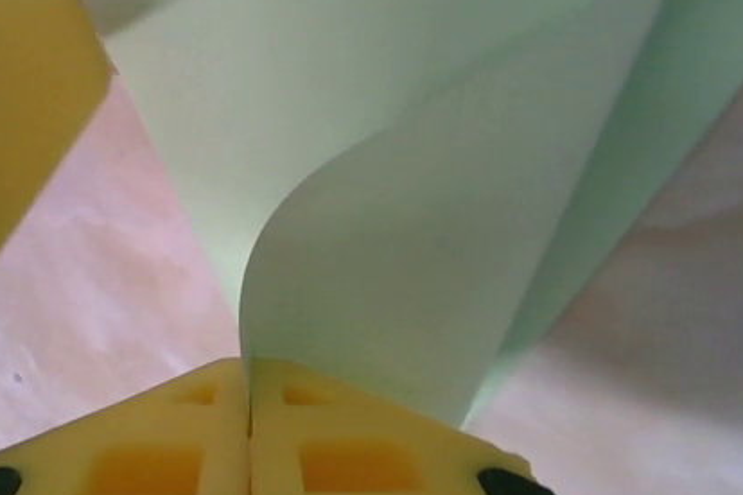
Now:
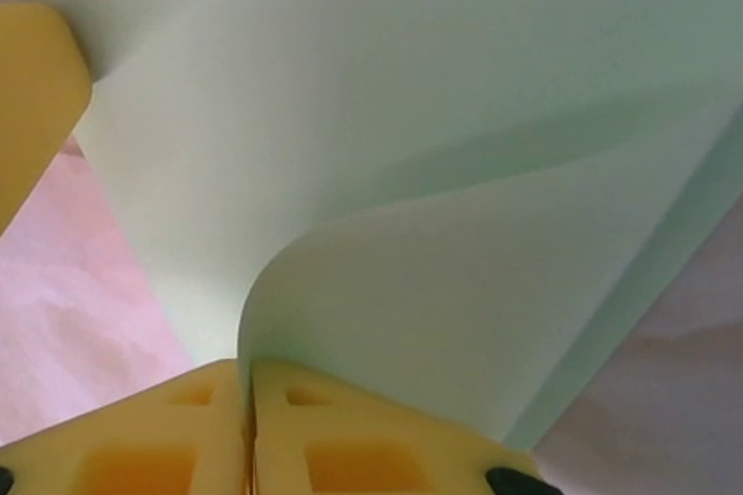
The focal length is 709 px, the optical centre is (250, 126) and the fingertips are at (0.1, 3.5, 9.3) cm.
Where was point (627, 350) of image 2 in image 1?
[632, 241]
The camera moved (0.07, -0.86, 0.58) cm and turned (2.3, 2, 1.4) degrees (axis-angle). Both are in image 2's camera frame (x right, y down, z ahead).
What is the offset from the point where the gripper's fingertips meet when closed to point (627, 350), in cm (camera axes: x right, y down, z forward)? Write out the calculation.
Match in image 1: (632, 241)
Lens distortion: small
With the camera's turn undone = (632, 241) rotated by (-2.3, -2, -1.4) degrees = (606, 259)
Shift in y = 259 - 350 = -91 px
Pixels from centre = 259 - 126 = 133 px
Depth = (focal length · move down - pixels from centre · move ahead) / shift = (709 · (-0.86) - 133 · 0.58) / (-91) = (-609.74 - 77.14) / (-91) = -686.88 / (-91) = 7.5 cm
Right of the camera = (x - centre x) · depth / focal length = (627 - 250) · 7.5 / 709 = 4.0 cm
Down from the camera = (y - centre y) · depth / focal length = (350 - 126) · 7.5 / 709 = 2.4 cm
Offset = (right, down, depth) - fingertips = (4.0, 2.4, 7.5) - (0.1, 3.5, 9.3) = (3.9, -1.1, -1.8) cm
Is that point where the fingertips would close? maybe
